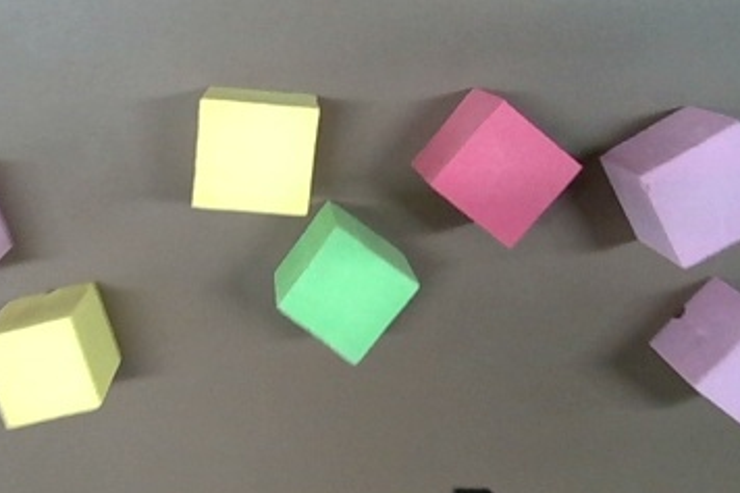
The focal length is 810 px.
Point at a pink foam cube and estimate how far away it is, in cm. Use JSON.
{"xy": [491, 163], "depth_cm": 43.7}
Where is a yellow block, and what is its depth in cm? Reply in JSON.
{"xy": [254, 134], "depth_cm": 43.3}
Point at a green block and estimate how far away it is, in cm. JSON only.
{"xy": [344, 279], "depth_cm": 45.6}
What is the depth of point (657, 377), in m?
0.54
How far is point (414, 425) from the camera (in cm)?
54.8
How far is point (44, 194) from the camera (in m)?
0.51
